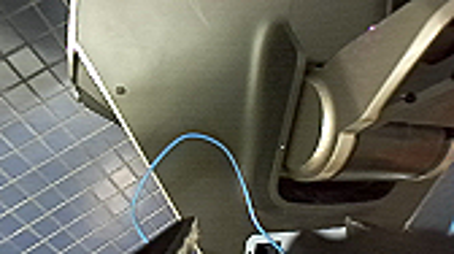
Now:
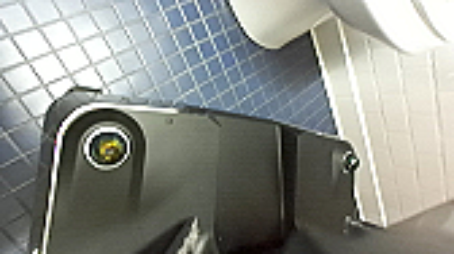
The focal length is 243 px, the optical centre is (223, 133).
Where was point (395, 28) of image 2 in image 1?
out of view
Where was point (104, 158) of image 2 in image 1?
out of view
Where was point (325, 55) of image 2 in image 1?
out of view
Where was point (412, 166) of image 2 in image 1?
out of view
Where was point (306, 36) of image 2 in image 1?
out of view
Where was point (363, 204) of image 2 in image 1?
out of view
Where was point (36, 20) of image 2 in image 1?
out of view
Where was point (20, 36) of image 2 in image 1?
out of view
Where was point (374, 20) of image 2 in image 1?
out of view
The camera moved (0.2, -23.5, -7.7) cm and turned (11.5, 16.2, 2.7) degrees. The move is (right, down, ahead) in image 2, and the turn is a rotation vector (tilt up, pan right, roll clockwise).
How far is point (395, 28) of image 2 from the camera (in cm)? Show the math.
In image 1: out of view, so can't triangulate
Depth ≈ 44.1 cm
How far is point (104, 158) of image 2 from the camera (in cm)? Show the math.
In image 1: out of view, so can't triangulate
Depth ≈ 29.9 cm
